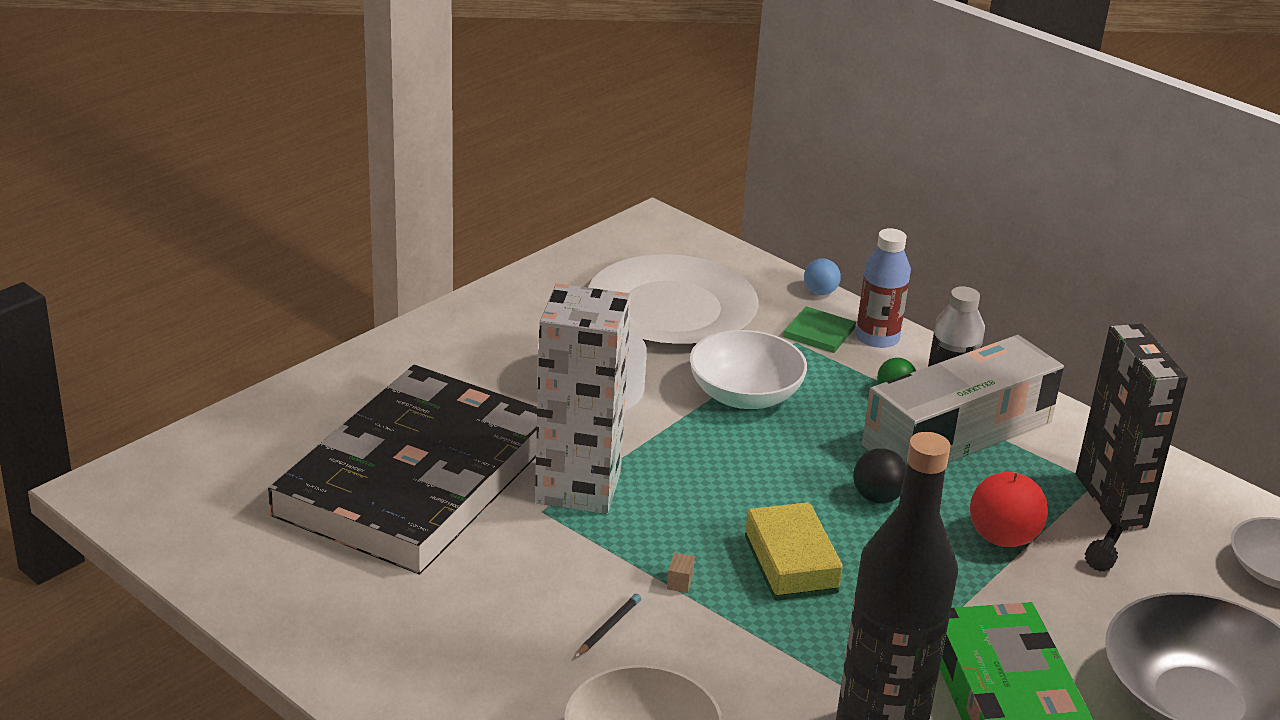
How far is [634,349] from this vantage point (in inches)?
74.63

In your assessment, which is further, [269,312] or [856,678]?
[269,312]

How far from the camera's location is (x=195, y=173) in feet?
13.147

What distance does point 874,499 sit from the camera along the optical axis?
175.2 centimetres

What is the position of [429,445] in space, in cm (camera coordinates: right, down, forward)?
(-20.6, 8.4, 175.6)

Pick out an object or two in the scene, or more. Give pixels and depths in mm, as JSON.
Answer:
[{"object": "block", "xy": [680, 572], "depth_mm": 1634}, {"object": "pencil", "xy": [609, 623], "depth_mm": 1593}]

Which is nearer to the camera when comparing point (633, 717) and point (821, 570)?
point (633, 717)

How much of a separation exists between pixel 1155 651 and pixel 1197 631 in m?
0.045

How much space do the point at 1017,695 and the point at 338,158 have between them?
2.889 metres

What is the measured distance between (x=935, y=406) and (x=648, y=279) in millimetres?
444

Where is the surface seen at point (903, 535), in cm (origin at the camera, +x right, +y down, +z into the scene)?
(20.1, 13.4, 136.9)

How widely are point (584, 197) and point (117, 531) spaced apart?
2.418 m

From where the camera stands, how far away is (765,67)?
2350mm

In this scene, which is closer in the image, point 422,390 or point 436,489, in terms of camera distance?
point 436,489

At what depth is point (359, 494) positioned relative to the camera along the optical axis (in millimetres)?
1686

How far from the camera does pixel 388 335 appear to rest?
1982 millimetres

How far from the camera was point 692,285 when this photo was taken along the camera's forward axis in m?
2.098

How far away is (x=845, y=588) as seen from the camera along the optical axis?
1662mm
